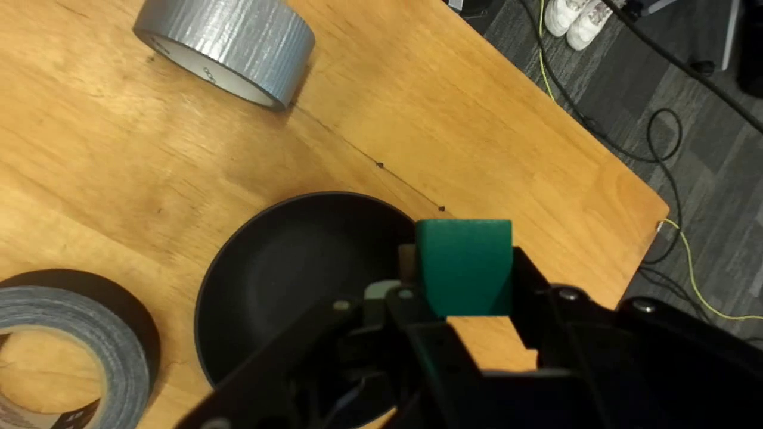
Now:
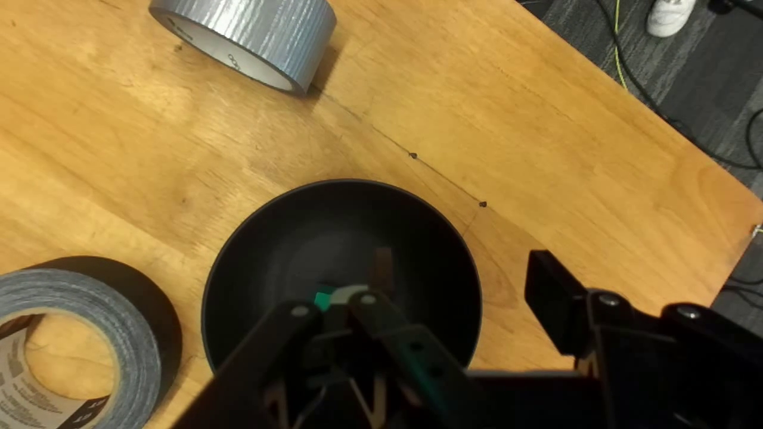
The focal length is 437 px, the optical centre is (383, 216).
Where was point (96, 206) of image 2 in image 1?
[66, 218]
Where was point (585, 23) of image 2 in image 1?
[513, 25]
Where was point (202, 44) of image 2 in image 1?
[179, 58]
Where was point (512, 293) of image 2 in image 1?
hidden
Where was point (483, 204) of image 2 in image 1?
[441, 208]
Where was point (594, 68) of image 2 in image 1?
[534, 86]
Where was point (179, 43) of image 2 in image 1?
[151, 54]
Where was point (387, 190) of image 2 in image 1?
[365, 201]
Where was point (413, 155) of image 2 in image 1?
[380, 164]
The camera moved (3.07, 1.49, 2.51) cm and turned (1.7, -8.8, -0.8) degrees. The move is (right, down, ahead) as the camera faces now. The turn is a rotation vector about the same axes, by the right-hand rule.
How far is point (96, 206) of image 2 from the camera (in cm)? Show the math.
In image 1: (66, 218)
Lens distortion: small
Without the rotation = (66, 218) rotated by (-1.7, 8.8, 0.8) degrees = (159, 227)
Shift in x = 159 - 96 = 63 px
Pixels from centre = 159 - 383 = -224 px
Depth = (focal length * move right - pixels from centre * move ahead) / shift = (437 * 3.07 - (-224) * 2.51) / 63 = (1341.59 - (-562.24)) / 63 = 1903.83 / 63 = 30.2 cm
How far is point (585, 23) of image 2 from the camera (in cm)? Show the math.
In image 1: (513, 25)
Lens distortion: small
Without the rotation = (513, 25) rotated by (-1.7, 8.8, 0.8) degrees = (591, 32)
Shift in y = 32 - 23 = 9 px, too small to triangulate
Depth ~ 129.2 cm
